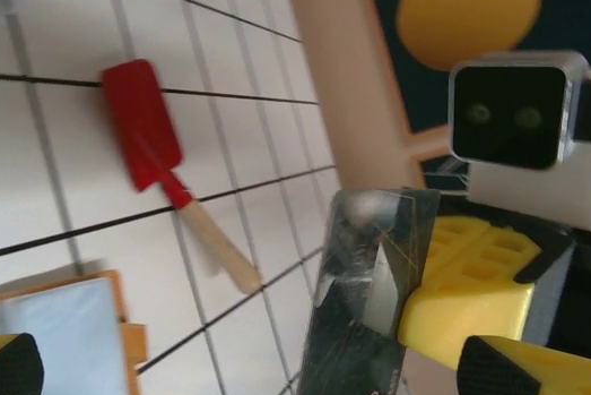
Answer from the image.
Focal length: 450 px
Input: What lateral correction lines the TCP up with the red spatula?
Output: 3.1 inches left.
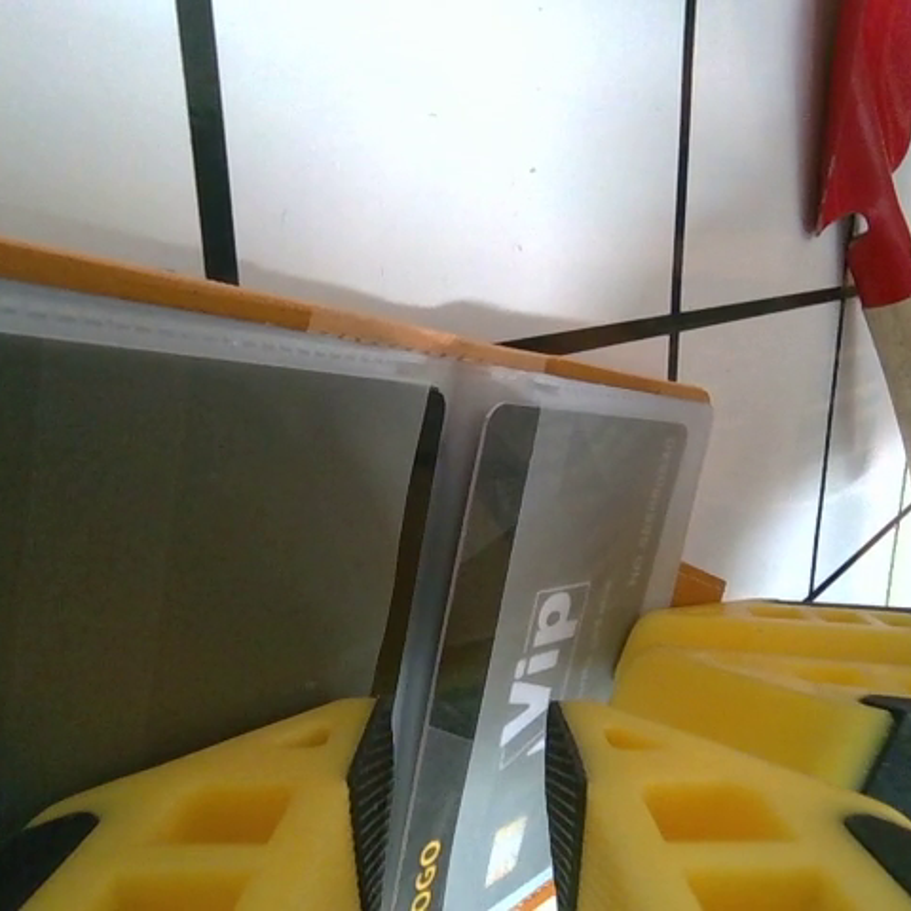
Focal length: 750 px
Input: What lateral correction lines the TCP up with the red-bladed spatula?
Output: 4.0 inches right.
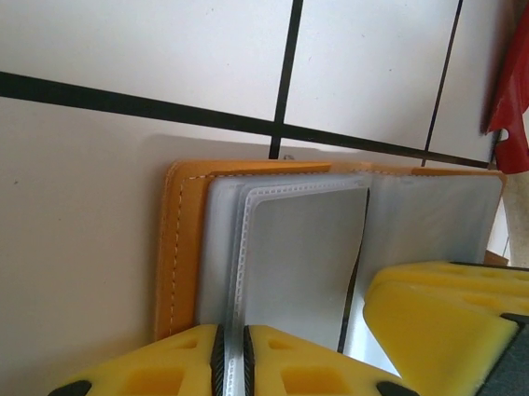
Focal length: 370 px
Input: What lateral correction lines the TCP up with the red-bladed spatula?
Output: 6.2 inches right.
